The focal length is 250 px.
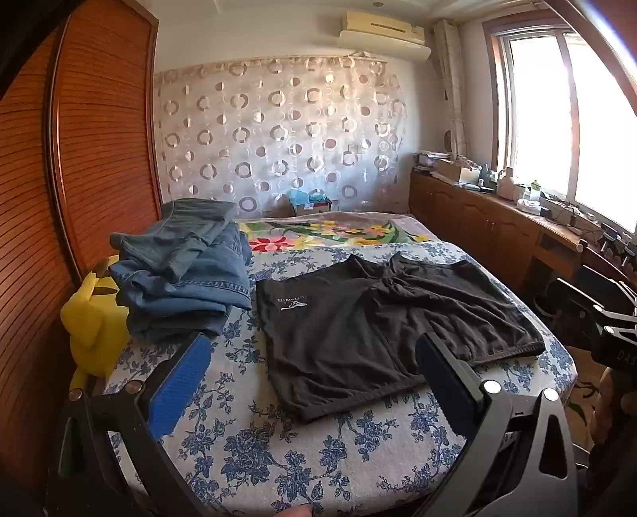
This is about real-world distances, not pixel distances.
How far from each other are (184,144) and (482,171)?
249.7 centimetres

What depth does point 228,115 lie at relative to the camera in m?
1.69

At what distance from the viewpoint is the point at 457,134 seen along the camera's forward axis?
5.407 feet

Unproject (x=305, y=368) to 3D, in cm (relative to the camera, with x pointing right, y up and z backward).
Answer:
(-0.8, -11.0, -25.4)

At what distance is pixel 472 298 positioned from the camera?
1.113ft

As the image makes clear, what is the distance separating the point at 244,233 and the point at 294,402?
0.35 m

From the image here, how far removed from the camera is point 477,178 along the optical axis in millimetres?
1528

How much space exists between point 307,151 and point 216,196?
0.89 m

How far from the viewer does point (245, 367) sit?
0.26 meters

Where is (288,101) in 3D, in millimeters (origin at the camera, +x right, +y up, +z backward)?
(-202, 1399, -1717)

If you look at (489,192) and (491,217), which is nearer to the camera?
(491,217)

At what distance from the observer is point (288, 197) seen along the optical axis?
6.931 ft

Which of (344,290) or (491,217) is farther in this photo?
(491,217)

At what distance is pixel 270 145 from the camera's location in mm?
1881

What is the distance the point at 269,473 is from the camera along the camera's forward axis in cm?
15.3

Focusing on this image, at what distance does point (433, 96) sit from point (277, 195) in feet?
6.08

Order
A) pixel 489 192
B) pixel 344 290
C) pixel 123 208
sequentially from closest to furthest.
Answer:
pixel 344 290 → pixel 123 208 → pixel 489 192

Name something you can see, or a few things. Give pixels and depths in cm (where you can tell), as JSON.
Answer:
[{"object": "yellow plush toy", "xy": [92, 330]}, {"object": "blue-flowered sheet", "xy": [287, 449], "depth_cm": 17.6}, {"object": "wooden wardrobe", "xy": [87, 151]}, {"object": "floral blanket", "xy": [327, 233], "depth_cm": 130.3}, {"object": "black pants", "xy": [382, 322], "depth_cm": 31.2}]
